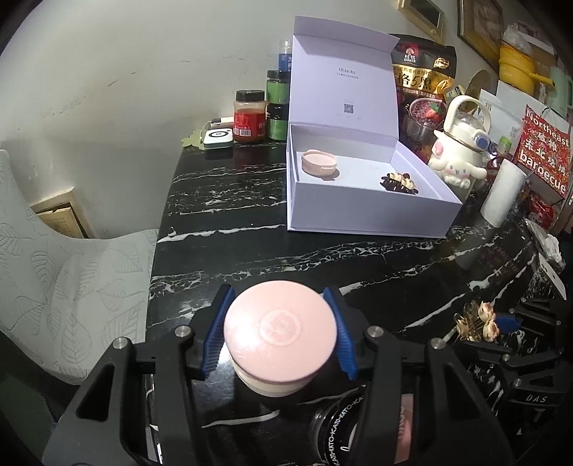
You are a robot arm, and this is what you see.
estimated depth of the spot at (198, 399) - 0.11 meters
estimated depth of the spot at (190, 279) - 0.19 meters
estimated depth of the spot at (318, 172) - 0.32 meters
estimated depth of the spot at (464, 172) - 0.24 meters
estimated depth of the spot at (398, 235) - 0.24 meters
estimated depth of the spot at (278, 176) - 0.33 meters
